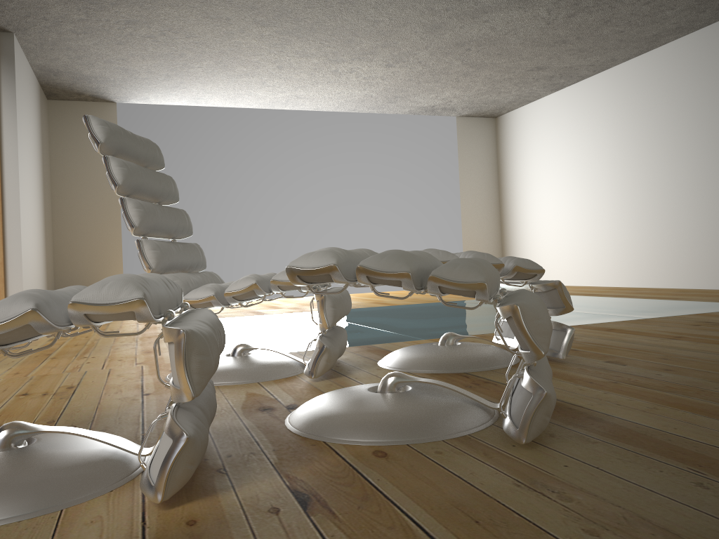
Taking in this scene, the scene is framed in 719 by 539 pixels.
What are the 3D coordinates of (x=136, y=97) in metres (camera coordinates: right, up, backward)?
(-2.58, 1.78, -7.21)

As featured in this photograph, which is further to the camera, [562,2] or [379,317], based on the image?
[562,2]

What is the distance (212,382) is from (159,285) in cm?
39

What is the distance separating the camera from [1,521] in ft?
3.31

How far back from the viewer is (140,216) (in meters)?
2.19

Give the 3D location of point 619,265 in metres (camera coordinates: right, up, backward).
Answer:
(2.90, -0.17, -6.94)

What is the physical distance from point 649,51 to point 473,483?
21.3 feet

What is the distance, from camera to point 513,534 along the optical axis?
0.88 metres

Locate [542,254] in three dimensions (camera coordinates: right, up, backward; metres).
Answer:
(2.42, -0.05, -8.25)

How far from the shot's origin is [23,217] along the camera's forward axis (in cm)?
528

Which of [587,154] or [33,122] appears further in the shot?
[587,154]

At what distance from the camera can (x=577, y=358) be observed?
233 centimetres

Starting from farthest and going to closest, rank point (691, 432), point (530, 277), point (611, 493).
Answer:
point (530, 277) → point (691, 432) → point (611, 493)

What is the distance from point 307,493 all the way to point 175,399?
0.28m

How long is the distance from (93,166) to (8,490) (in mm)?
6859

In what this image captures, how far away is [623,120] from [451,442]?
6.35m

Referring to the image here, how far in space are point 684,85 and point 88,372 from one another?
19.3 feet

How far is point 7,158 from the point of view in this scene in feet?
16.8

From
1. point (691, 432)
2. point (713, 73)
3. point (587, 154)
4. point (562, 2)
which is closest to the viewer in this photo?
point (691, 432)

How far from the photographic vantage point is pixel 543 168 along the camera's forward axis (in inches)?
321

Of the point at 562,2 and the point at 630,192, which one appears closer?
the point at 562,2

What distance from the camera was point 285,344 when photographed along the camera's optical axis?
317cm

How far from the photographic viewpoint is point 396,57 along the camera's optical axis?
6261 mm
